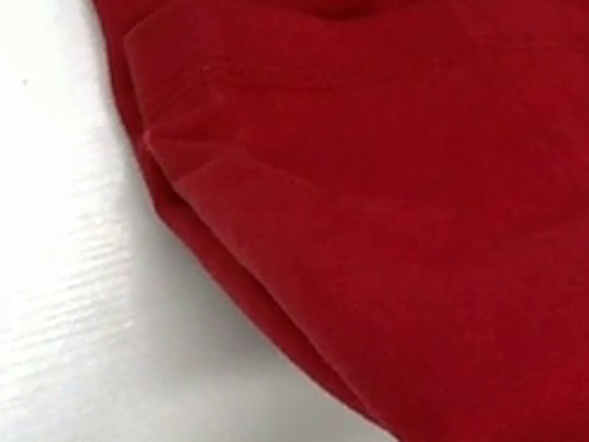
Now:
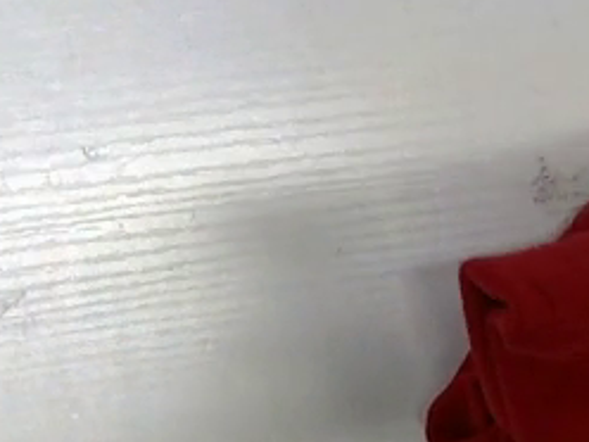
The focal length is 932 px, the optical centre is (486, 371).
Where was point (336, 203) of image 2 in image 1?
out of view
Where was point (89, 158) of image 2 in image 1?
out of view
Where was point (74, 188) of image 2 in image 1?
out of view
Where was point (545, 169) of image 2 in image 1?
out of view
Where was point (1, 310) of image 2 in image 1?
out of view
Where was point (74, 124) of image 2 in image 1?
out of view
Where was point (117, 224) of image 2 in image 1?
out of view
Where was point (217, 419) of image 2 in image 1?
out of view
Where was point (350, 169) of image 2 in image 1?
out of view
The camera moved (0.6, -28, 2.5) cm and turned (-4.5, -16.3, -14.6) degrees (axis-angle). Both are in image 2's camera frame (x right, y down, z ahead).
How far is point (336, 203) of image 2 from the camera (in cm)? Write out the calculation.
In image 1: out of view, so can't triangulate
Depth by eye ≈ 22.3 cm
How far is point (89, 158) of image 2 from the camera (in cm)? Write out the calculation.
In image 1: out of view, so can't triangulate
Depth by eye ≈ 21.0 cm
